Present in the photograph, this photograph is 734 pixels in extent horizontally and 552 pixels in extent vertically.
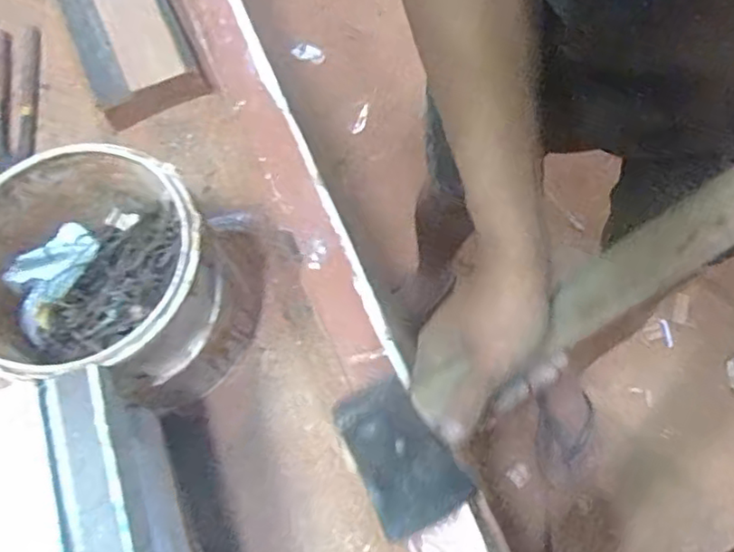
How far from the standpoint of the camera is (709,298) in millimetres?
1230

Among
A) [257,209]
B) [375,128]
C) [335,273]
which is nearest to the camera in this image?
[335,273]

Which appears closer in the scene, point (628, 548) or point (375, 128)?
point (628, 548)

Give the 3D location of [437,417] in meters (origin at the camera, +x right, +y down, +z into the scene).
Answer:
(0.048, 0.094, 0.427)

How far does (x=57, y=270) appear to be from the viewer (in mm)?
514

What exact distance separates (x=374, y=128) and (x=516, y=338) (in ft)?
3.733

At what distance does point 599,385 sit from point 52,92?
1.002 meters

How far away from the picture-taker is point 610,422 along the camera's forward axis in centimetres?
117.1

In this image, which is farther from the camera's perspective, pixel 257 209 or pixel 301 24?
pixel 301 24

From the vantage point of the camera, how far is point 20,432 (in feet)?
1.434

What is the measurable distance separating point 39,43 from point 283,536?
62.8 centimetres

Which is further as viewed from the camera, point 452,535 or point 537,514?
point 537,514

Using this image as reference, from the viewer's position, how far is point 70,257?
51.5 centimetres

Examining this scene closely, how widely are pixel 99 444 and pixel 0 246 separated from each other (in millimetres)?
214

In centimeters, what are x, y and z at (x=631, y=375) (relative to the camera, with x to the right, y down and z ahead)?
(51.1, 19.2, 119.9)

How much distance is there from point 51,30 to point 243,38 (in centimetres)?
31.7

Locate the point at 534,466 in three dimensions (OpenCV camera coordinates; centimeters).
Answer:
(30.8, 34.8, 115.8)

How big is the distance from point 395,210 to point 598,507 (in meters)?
0.719

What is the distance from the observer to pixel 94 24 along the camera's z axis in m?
0.730

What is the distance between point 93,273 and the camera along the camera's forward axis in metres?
0.534

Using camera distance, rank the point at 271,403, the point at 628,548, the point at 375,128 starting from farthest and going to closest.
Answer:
the point at 375,128 > the point at 628,548 > the point at 271,403

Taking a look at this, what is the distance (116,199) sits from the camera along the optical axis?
1.891 feet

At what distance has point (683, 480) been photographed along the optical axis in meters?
1.126
